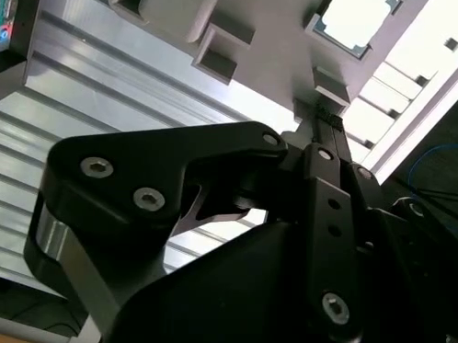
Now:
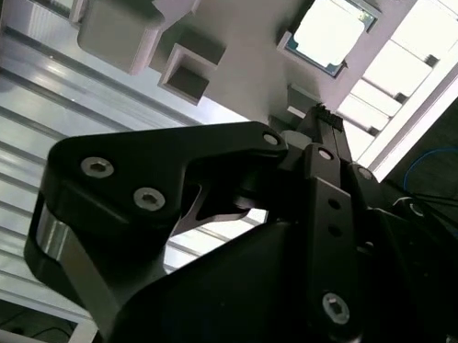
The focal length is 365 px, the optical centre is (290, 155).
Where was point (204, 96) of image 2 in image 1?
[233, 77]
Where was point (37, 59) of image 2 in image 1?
[70, 42]
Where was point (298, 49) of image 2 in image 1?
[325, 31]
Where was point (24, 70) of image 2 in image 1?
[57, 53]
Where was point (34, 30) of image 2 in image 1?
[69, 14]
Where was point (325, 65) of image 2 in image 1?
[351, 47]
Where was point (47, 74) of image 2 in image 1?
[78, 58]
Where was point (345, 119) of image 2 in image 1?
[364, 105]
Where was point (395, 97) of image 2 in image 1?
[415, 79]
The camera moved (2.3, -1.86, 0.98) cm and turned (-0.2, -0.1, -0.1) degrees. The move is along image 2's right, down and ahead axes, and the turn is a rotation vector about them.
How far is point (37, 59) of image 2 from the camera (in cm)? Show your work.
In image 1: (70, 42)
Lens distortion: small
Corrected for the turn = (70, 42) rotated by (0.2, 0.1, 0.1) degrees = (71, 40)
Parallax in x = 71 - 37 = 34 px
Pixels from centre = 71 - 290 = -219 px
Depth = (focal length · move right - pixels from centre · move ahead) / parallax = (365 · 2.3 - (-219) · 0.98) / 34 = (839.5 - (-214.62)) / 34 = 1054.12 / 34 = 31.0 cm
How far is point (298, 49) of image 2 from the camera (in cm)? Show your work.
In image 1: (325, 31)
Lens distortion: small
Corrected for the turn = (325, 31) rotated by (0.2, 0.1, 0.1) degrees = (326, 30)
Parallax in x = 326 - 298 = 28 px
Pixels from centre = 326 - 290 = 36 px
Depth = (focal length · move right - pixels from centre · move ahead) / parallax = (365 · 2.3 - 36 · 0.98) / 28 = (839.5 - 35.28) / 28 = 804.22 / 28 = 28.7 cm
